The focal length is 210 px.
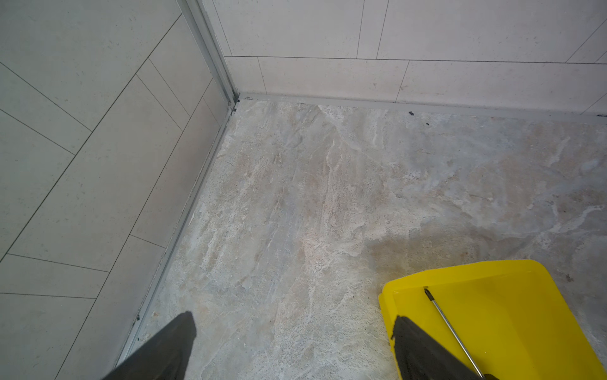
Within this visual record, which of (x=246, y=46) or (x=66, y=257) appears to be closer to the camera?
(x=66, y=257)

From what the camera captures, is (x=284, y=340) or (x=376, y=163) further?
(x=376, y=163)

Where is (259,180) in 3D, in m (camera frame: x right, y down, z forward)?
(-0.070, -0.029, 0.407)

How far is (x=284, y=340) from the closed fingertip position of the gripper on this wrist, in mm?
247

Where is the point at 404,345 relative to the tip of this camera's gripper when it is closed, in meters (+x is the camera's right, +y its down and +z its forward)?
(0.045, 0.005, -0.008)

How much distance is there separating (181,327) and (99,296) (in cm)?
35.7

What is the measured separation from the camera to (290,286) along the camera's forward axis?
0.326 metres

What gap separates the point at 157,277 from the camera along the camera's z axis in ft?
1.274

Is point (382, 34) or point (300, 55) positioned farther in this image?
point (300, 55)

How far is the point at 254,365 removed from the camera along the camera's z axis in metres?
0.292

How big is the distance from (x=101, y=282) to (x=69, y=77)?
0.261m

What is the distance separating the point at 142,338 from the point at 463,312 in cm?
47.7

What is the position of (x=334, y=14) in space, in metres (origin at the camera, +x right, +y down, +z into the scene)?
(0.066, -0.291, 0.362)

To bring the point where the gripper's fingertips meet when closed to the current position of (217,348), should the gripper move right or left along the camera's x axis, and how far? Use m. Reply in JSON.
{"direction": "left", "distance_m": 0.113}

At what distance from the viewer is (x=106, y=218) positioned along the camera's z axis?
0.311 m

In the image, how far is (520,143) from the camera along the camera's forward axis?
1.226 ft

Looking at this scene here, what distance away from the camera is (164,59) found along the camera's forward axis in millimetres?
364

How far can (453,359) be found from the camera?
0.069 m

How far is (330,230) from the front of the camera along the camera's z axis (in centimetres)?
35.3

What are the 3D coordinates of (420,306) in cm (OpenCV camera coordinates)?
(17.2, 14.0, 29.3)

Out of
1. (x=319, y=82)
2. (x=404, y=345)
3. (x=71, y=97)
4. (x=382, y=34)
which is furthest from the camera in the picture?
(x=319, y=82)

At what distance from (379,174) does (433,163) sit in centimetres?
9.6

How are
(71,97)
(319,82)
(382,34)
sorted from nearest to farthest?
(71,97) → (382,34) → (319,82)

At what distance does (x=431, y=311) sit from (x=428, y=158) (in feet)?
0.779

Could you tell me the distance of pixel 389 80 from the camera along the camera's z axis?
16.87 inches

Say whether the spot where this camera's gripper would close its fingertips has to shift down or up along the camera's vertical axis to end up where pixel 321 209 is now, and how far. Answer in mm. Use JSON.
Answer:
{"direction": "up", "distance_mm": 31}

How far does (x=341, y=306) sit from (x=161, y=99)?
0.433m
